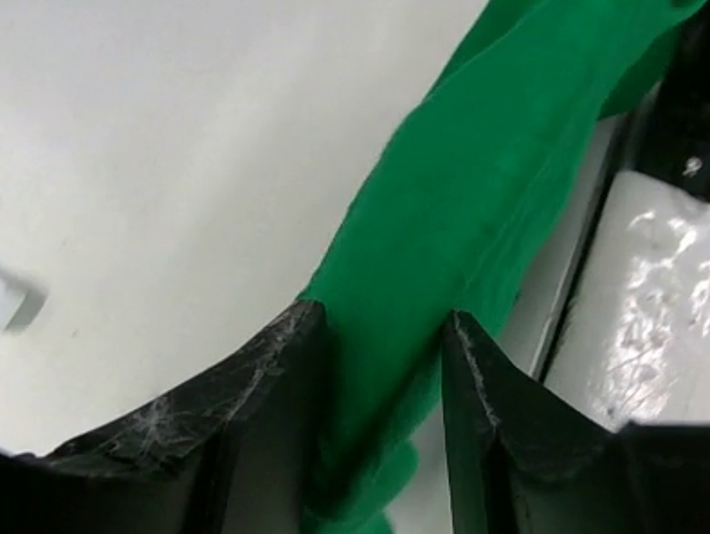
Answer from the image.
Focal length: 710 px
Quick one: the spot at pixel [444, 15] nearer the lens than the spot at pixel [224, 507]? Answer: No
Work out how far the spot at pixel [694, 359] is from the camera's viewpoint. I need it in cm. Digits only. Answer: 45.7
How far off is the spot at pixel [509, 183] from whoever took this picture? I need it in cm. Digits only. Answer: 15.4
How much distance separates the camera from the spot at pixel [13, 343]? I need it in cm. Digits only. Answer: 47.0
